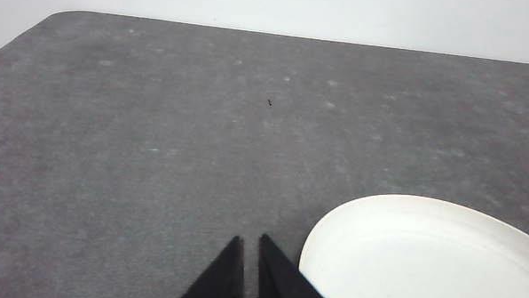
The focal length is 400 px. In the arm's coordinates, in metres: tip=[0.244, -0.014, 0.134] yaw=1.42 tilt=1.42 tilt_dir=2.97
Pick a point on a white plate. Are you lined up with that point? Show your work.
White plate: pixel (422, 279)
Going straight down, the gripper lands: below the image
Offset right in the image ≈ 0.131 m
Offset up in the image ≈ 0.111 m
Image right, in the arm's axes = (cos(yaw), sin(yaw)) = (cos(1.42), sin(1.42)) = (0.150, 0.989)
Image up, in the arm's axes = (-sin(yaw), cos(yaw)) = (-0.989, 0.150)
Move = offset right · image right + offset up · image up = 0.131 · (0.150, 0.989) + 0.111 · (-0.989, 0.150) = (-0.090, 0.146) m
Target = tip + move = (0.244, -0.014) + (-0.090, 0.146) = (0.154, 0.132) m
Distance to move = √((-0.090)² + 0.146²) = 0.172 m
Lined up (within 0.02 m)? 0.172 ≥ 0.02, so no
